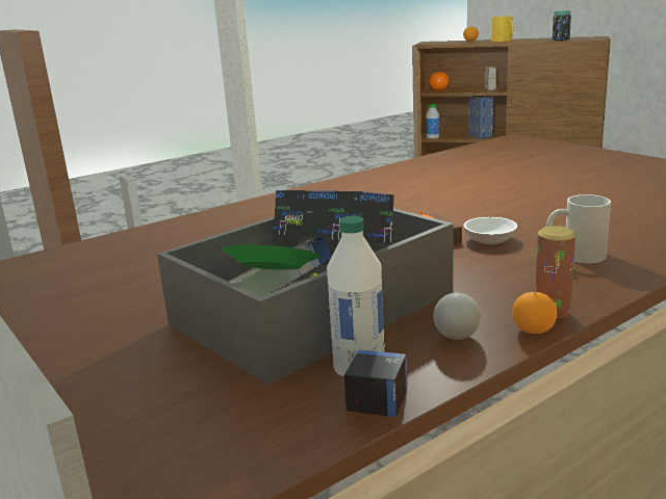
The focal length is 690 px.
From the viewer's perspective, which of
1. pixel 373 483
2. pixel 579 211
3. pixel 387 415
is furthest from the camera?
pixel 579 211

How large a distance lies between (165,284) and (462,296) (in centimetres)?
44.4

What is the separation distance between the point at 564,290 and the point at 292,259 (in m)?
0.398

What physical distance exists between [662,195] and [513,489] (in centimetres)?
126.7

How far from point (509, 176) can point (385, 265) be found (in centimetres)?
88.5

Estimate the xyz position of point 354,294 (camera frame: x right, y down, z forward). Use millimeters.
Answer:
(27, 56, 866)

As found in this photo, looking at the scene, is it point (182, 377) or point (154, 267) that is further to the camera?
point (154, 267)

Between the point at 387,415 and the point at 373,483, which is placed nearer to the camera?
the point at 373,483

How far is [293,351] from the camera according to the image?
36.49 inches

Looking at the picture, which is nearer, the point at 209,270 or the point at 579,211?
the point at 209,270

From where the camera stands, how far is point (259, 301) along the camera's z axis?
86.8cm

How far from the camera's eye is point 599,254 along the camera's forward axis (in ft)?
3.986

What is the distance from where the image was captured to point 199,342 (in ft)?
3.380

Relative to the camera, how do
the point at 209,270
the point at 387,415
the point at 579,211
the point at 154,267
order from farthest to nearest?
the point at 154,267, the point at 579,211, the point at 209,270, the point at 387,415

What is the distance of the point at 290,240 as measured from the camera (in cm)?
121.1

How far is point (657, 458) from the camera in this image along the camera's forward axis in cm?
62.5

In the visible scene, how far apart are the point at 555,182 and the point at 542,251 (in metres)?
0.770

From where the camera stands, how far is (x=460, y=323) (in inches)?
37.51

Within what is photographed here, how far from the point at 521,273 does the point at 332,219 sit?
0.369 metres

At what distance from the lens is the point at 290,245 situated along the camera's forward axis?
121.4 centimetres

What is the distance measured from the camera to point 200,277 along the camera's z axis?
0.969 metres

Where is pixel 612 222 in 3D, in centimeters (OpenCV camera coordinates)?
(57.2, -5.4, 140.6)

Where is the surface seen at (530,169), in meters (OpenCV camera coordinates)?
(0.523, -0.211, 1.828)
